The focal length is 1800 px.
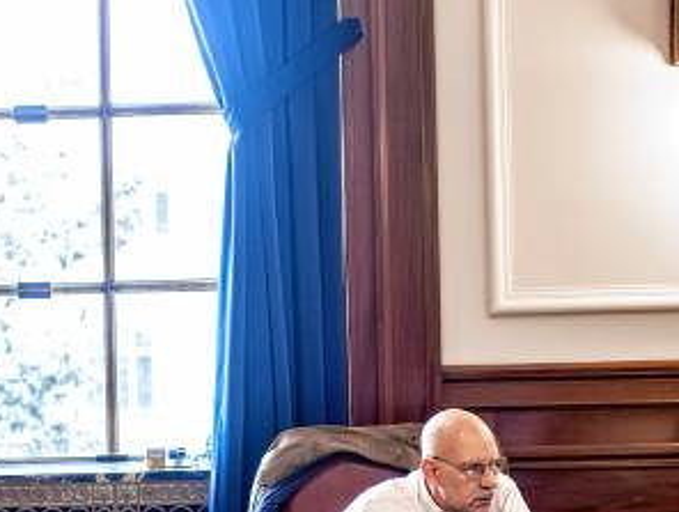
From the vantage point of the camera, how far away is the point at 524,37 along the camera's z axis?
501 cm

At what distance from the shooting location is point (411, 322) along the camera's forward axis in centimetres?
498

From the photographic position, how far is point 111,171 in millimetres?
5371

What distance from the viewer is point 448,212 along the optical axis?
5.03 metres

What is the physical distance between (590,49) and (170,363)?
1.55 meters

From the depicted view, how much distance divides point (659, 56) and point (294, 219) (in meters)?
1.12

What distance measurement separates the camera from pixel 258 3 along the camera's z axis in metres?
5.03

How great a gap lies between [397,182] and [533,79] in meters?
0.48

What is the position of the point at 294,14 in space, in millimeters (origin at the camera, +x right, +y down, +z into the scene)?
(-125, -676, 5038)

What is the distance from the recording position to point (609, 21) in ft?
16.4

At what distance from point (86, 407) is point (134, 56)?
1.05 metres

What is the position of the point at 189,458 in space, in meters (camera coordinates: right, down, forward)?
(-0.44, 0.59, 5.25)

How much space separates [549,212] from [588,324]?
13.2 inches

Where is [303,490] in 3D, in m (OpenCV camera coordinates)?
(-0.09, 0.60, 4.61)

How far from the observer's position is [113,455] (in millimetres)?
5355

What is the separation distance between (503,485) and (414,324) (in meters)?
0.85

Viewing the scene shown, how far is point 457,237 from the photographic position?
16.5ft

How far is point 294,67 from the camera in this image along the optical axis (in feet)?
16.4
